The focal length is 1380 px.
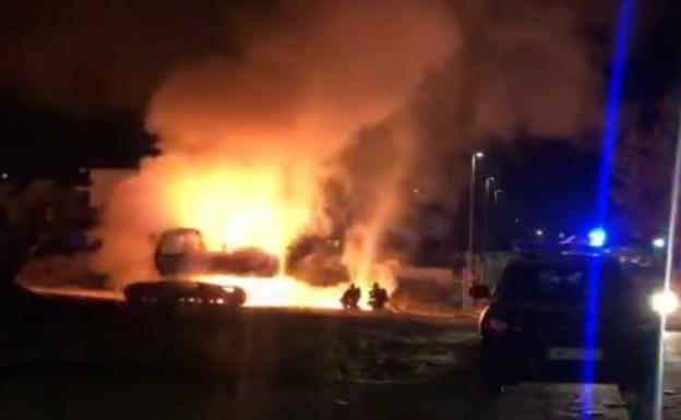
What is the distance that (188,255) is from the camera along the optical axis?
30672mm

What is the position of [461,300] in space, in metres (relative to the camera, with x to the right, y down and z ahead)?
(3.03, 2.27, 34.72)

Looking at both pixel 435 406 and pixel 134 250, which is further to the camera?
pixel 134 250

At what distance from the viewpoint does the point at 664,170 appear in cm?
5025

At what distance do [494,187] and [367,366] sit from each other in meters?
62.8

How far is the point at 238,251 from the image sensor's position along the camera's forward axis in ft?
102

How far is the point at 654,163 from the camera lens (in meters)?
50.2

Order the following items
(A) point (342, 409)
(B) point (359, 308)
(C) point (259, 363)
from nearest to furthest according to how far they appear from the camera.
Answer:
(A) point (342, 409) → (C) point (259, 363) → (B) point (359, 308)

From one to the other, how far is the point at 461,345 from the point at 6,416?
33.4ft

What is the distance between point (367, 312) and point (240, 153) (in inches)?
303

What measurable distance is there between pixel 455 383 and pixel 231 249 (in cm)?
1773

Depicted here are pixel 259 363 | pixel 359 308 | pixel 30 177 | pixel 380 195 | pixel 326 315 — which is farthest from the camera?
pixel 30 177

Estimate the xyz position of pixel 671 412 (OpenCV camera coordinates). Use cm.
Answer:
(312, 191, 1302)

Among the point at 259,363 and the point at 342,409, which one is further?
the point at 259,363

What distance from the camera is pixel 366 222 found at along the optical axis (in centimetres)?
3697

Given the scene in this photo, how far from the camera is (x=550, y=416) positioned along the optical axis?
41.4 feet

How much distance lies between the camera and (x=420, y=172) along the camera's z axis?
39844mm

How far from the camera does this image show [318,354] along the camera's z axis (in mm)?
17344

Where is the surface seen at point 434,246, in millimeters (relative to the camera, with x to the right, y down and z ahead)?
(4376, 1670, 64125)

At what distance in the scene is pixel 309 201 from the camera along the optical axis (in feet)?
114

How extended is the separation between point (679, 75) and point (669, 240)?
8.56m

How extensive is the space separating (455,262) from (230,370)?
118 feet

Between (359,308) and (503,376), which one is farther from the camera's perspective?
(359,308)
